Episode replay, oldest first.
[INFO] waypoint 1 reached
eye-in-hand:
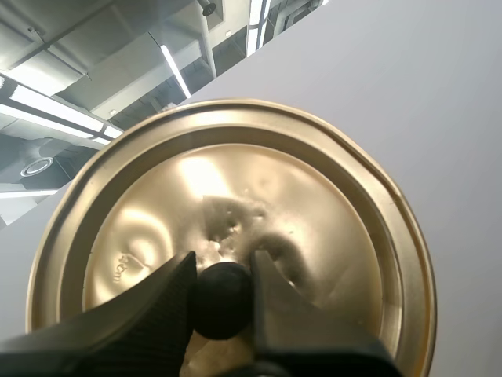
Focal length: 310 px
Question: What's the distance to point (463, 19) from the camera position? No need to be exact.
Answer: 16in

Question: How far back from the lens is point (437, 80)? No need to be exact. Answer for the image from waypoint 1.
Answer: 15in

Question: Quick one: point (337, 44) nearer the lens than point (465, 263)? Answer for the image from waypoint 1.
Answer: No

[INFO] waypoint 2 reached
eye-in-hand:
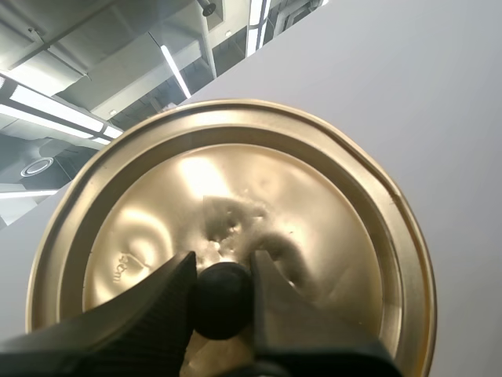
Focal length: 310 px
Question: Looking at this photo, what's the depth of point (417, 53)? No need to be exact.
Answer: 15in

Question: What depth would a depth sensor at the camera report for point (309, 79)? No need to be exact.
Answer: 15in

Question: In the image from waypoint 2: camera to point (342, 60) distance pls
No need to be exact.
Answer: 15in

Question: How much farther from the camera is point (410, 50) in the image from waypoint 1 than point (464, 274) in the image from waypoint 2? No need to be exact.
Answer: 3in

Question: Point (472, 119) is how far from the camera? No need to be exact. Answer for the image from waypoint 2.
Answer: 14in

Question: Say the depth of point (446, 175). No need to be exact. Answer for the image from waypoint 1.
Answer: 14in

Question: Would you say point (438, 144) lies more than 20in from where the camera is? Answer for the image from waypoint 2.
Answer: No

